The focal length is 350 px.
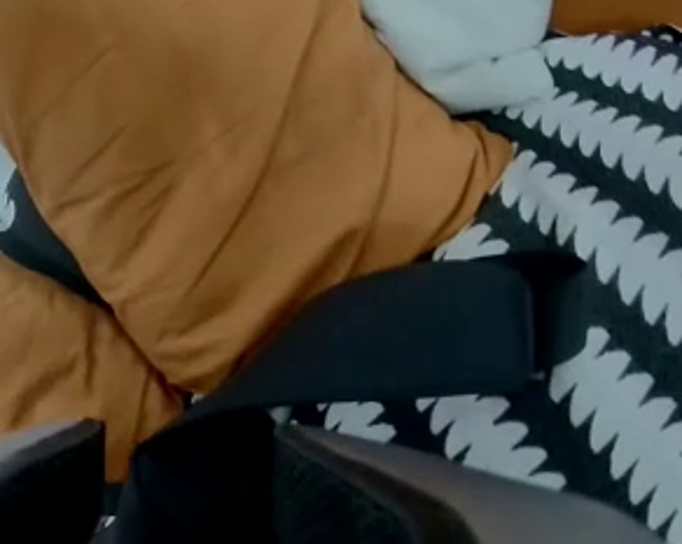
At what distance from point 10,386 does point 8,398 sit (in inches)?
0.58

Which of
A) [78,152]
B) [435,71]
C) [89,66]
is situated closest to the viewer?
[89,66]

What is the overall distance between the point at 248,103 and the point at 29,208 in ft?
0.947

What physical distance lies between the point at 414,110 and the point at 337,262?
0.132 metres

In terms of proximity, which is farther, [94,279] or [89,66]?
[94,279]

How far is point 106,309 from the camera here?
33.3cm

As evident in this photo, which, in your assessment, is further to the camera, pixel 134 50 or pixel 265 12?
pixel 265 12

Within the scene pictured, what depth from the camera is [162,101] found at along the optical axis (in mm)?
220

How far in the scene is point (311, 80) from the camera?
9.66 inches

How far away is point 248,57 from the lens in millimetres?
229

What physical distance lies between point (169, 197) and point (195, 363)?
147 mm

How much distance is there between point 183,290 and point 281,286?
8.0 centimetres

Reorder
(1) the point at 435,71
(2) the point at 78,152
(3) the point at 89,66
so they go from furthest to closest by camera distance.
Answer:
(1) the point at 435,71 > (2) the point at 78,152 > (3) the point at 89,66

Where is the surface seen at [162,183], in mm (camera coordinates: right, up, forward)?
(-133, 70, 242)

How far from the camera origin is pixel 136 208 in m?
0.246

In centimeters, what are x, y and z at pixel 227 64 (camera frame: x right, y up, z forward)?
(-7.2, 15.3, 22.5)

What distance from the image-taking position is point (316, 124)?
0.251 meters

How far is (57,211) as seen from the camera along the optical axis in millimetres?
245

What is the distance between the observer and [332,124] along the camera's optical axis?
0.255 m

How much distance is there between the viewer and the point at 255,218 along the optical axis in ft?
0.836

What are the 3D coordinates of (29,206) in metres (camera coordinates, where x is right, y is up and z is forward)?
(-0.340, 0.074, 0.284)

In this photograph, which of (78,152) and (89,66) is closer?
(89,66)

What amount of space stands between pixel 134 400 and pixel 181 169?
245mm
